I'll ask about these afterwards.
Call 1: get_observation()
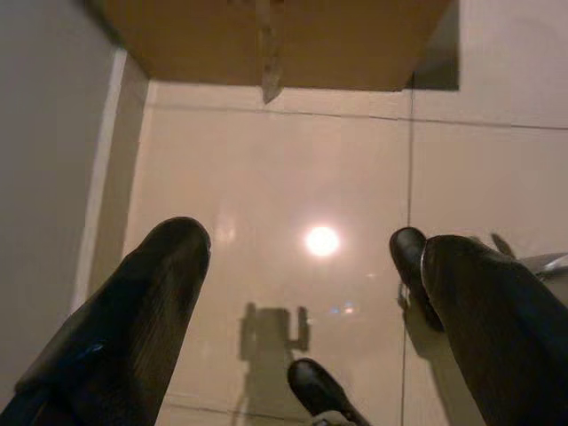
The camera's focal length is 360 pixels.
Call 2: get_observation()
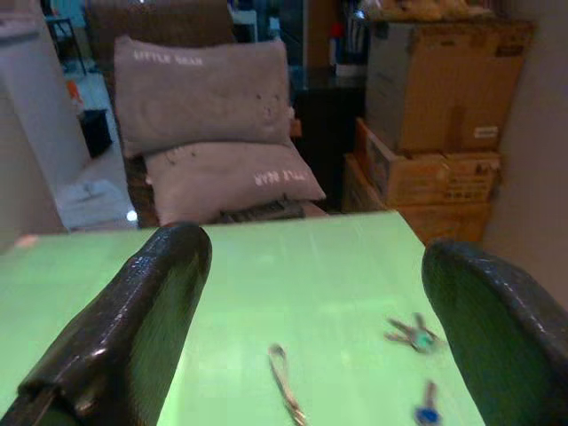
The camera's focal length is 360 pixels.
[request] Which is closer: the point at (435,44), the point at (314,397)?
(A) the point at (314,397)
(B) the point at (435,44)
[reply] A
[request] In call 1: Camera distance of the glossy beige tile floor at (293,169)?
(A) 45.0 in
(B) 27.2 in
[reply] B
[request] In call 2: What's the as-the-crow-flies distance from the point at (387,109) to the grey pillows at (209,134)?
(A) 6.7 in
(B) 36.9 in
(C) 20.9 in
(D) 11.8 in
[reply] C
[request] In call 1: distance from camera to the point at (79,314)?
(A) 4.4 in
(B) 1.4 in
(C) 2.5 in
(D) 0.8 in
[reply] C
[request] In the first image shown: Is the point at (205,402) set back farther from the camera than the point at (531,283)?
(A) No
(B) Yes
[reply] B
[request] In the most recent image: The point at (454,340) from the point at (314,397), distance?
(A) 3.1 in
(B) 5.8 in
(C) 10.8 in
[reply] C
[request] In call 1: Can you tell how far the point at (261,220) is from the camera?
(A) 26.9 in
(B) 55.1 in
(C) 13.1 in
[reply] A
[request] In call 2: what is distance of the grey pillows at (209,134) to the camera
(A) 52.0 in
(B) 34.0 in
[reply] B
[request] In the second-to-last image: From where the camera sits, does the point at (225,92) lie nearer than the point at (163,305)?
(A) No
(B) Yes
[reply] A
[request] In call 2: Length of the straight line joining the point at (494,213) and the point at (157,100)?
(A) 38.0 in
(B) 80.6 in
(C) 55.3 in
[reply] A
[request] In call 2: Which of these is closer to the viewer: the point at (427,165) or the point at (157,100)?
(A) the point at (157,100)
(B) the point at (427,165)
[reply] A
